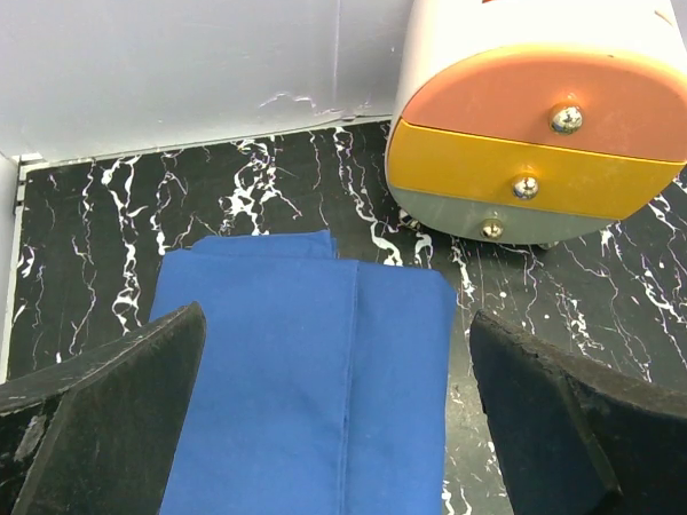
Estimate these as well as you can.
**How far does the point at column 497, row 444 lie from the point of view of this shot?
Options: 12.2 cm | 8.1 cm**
12.2 cm

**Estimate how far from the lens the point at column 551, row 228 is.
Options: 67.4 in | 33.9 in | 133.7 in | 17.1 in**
17.1 in

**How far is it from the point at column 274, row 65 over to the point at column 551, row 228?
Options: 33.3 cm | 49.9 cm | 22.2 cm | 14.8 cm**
33.3 cm

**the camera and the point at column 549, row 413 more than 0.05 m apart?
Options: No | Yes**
Yes

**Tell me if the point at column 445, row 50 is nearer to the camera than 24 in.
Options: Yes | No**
Yes

